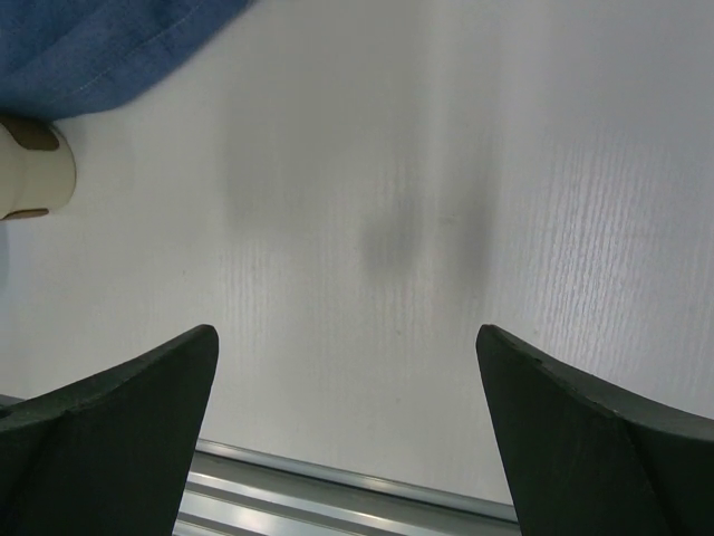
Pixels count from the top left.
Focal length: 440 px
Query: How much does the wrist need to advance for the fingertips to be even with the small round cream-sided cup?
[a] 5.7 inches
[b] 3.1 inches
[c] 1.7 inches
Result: [a] 5.7 inches
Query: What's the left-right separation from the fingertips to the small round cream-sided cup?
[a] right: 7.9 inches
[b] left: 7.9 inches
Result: [b] left: 7.9 inches
